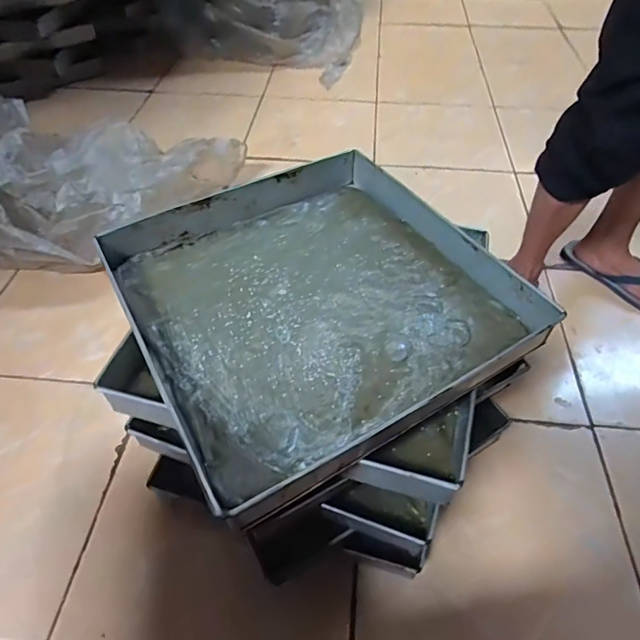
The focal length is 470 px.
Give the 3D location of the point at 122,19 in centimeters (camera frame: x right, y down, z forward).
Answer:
(-75.8, -115.3, 179.7)

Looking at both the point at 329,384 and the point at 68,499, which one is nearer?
the point at 329,384

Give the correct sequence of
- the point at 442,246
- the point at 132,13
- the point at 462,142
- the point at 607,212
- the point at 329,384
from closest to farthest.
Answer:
the point at 329,384
the point at 442,246
the point at 607,212
the point at 462,142
the point at 132,13

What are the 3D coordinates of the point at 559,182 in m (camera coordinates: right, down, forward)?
(0.418, -0.241, 0.818)

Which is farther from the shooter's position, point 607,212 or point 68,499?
point 607,212

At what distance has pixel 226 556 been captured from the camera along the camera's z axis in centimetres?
69.5

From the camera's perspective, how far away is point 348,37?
2.168m

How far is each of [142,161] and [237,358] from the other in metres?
0.721

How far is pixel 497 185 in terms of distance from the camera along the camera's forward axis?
1.247 metres

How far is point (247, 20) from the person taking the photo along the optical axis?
6.179 ft

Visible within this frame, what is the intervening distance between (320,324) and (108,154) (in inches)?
33.54

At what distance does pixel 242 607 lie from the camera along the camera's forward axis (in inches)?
26.15

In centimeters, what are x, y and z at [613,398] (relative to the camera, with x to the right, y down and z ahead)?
(54.5, 14.6, 87.0)

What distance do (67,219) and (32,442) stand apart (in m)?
0.446

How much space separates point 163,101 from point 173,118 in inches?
5.43

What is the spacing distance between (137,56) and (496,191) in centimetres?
153.5

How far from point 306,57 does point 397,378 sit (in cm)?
191.4

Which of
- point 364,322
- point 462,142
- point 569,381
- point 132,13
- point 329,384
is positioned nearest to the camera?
point 329,384

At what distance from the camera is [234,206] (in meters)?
0.687

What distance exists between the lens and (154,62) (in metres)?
1.916

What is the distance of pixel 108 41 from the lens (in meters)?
1.807

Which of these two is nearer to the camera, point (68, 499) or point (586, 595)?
point (586, 595)

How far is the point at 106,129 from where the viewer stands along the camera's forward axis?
45.73 inches
